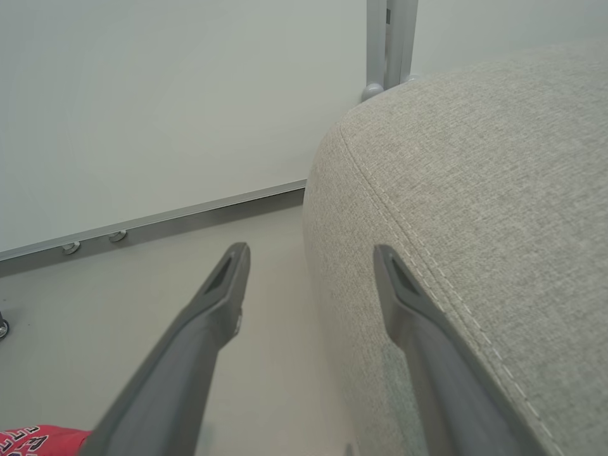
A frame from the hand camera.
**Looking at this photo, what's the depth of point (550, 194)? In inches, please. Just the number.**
5.3

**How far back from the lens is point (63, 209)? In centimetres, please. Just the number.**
54.6

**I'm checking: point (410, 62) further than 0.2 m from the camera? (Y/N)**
Y

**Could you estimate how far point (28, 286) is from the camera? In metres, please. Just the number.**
0.612

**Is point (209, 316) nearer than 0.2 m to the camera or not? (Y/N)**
Y

